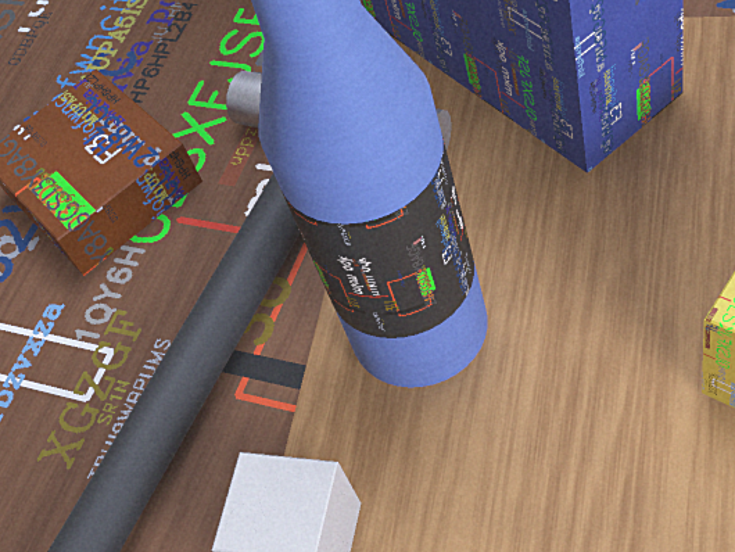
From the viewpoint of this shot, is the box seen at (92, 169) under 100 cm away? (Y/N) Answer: Y
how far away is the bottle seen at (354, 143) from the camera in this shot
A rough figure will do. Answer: 37 cm
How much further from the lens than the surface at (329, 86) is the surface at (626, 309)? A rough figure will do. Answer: 13 cm
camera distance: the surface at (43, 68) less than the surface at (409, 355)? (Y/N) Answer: N
